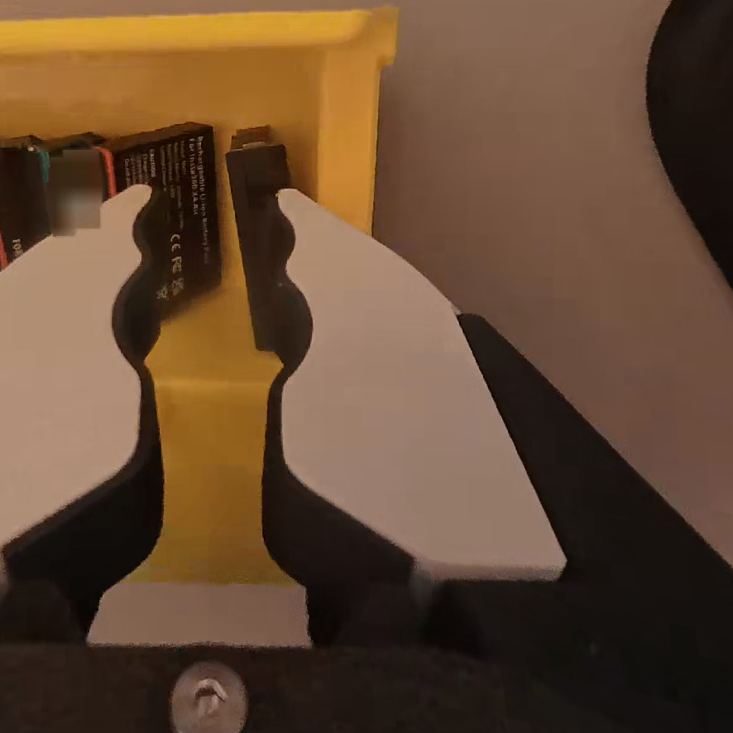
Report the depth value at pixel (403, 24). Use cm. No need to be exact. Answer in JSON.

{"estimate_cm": 18}

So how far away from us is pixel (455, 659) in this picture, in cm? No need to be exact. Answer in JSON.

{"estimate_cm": 6}

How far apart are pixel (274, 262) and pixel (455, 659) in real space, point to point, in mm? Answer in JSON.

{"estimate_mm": 79}

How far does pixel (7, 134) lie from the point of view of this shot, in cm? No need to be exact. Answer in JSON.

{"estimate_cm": 17}

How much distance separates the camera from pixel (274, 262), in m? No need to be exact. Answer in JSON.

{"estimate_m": 0.12}

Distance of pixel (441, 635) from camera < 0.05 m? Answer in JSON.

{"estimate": false}

